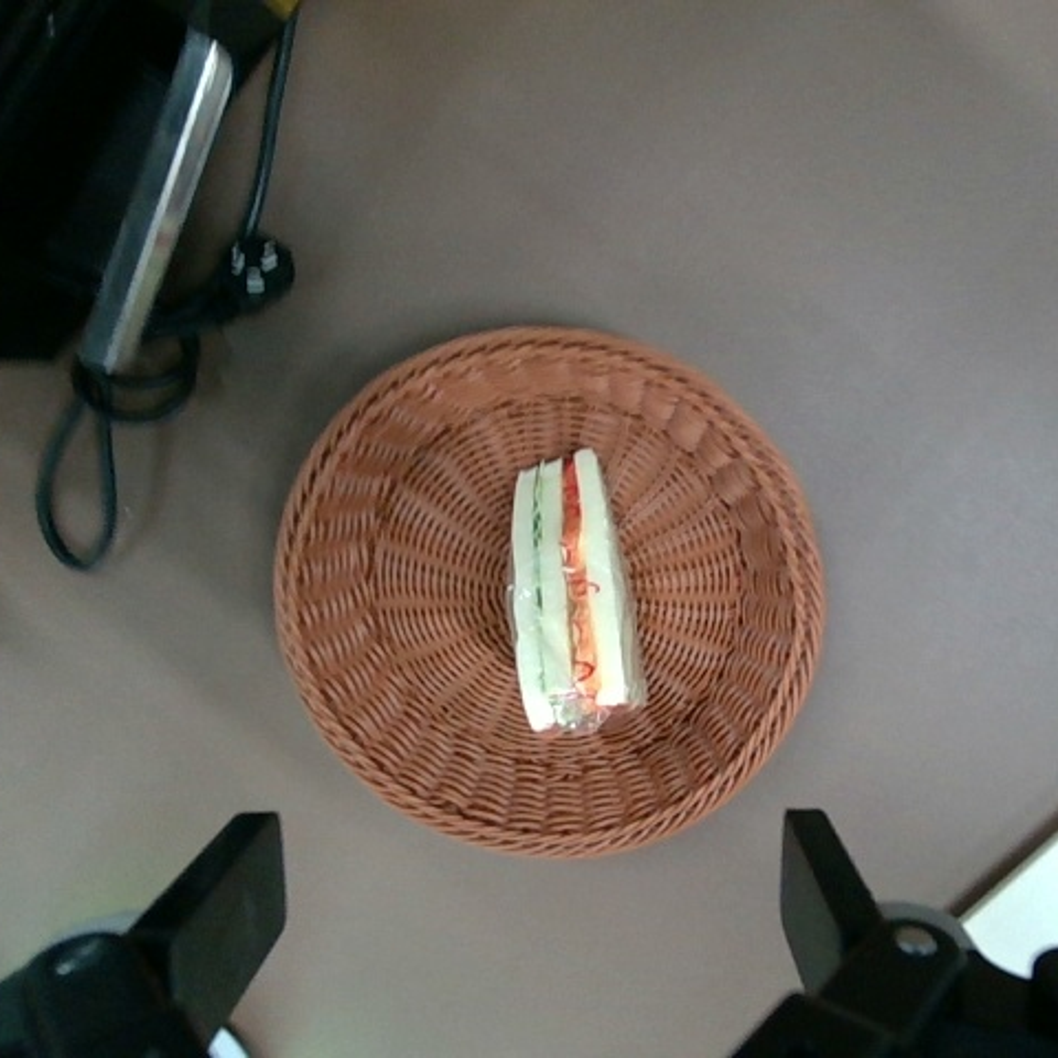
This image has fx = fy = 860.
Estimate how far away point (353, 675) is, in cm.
48.7
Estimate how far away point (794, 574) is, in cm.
44.5
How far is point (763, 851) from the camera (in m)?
0.543
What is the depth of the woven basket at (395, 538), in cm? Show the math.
True size ≈ 28.9 cm
Edge pixels: (276, 592), (821, 592)
Size in the image = 821 - 276 = 545 px
Depth = focal length × true size / size in the image = 860 × 28.9 / 545 = 45.6 cm
